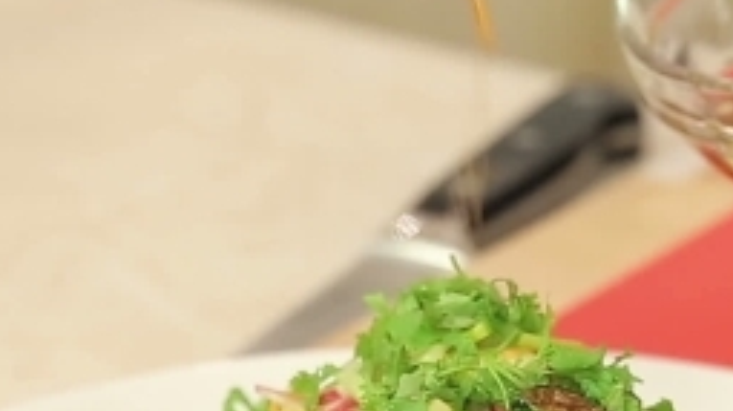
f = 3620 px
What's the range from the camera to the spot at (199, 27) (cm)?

Estimated at 111.5 cm.

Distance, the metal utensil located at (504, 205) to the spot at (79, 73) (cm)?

Approximately 19.8 cm.

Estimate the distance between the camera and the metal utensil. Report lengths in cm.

It's roughly 92.6 cm from the lens.

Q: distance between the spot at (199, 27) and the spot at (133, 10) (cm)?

2.8 cm or so.

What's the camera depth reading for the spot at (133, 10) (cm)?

Depth: 113.1 cm.

